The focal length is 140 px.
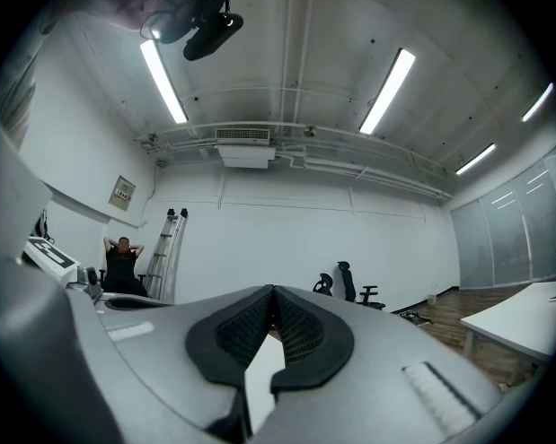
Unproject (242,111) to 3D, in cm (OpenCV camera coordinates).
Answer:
(-176.7, -574.8, 595.5)

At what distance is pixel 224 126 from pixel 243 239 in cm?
647.5

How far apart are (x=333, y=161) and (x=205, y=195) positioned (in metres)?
7.57

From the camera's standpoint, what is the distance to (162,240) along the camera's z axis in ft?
20.39

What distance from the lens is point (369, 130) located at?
4.57 meters

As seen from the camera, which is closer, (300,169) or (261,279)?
(261,279)

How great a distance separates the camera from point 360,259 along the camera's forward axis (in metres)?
6.93

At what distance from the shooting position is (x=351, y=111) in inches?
235.17

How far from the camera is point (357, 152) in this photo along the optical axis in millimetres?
7548

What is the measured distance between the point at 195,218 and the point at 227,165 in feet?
11.90

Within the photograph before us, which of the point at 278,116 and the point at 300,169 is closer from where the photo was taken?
the point at 278,116

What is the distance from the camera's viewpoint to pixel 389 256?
7.02 meters

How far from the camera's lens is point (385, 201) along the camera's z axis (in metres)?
8.36

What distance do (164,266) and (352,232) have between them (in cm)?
1006.0

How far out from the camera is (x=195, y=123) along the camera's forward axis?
6.23 m

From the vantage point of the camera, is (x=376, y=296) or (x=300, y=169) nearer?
(x=376, y=296)

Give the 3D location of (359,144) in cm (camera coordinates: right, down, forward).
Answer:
(554.2, -522.9, 795.1)

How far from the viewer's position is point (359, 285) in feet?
21.15

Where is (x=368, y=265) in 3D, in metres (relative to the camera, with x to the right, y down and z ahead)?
(5.118, 2.449, 6.817)

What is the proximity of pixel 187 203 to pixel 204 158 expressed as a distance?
130.45 inches

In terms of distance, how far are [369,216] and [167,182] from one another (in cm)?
1373.7
